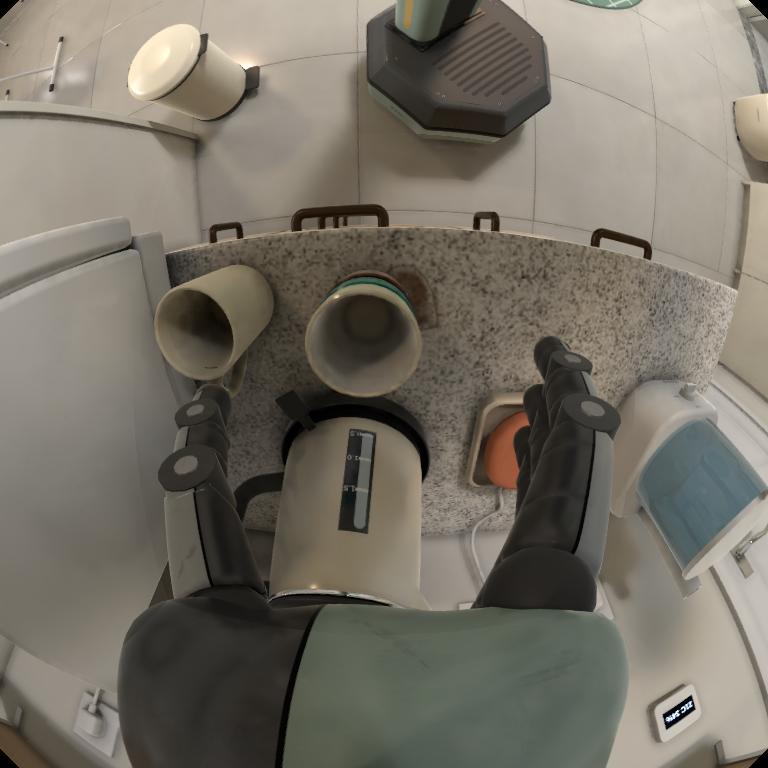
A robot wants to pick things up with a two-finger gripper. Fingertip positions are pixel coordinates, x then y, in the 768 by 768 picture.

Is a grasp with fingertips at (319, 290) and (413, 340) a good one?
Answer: Yes

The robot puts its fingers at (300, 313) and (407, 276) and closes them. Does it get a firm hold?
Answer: Yes

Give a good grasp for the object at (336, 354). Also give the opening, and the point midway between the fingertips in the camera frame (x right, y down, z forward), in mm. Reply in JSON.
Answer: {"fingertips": [[315, 303], [421, 321]], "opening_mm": 90, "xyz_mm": [-13, -60, 259]}

